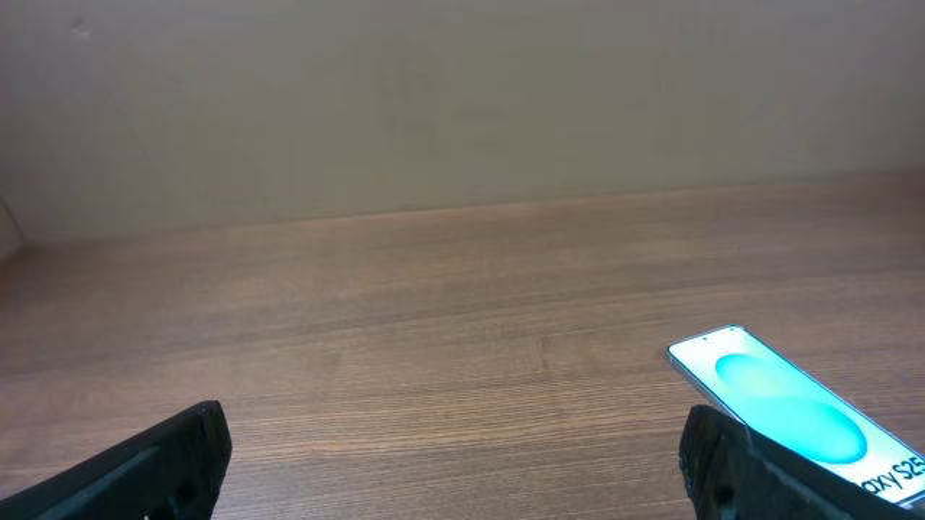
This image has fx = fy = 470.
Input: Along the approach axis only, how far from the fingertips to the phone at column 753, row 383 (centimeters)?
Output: The phone at column 753, row 383: 17 centimeters.
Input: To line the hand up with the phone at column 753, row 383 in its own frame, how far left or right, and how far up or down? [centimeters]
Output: Move 19 centimeters right and 14 centimeters down.
